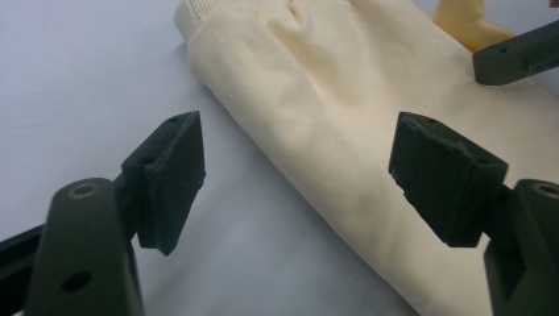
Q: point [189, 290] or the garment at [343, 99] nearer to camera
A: Point [189, 290], it seems.
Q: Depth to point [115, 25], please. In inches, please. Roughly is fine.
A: Depth: 7in.
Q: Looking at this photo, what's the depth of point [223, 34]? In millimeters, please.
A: I'd say 127mm.
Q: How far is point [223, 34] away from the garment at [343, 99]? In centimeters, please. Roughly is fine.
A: Straight line: 7cm.
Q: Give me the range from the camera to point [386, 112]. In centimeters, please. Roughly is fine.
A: The camera is 16cm from point [386, 112].
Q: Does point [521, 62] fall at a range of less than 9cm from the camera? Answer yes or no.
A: no
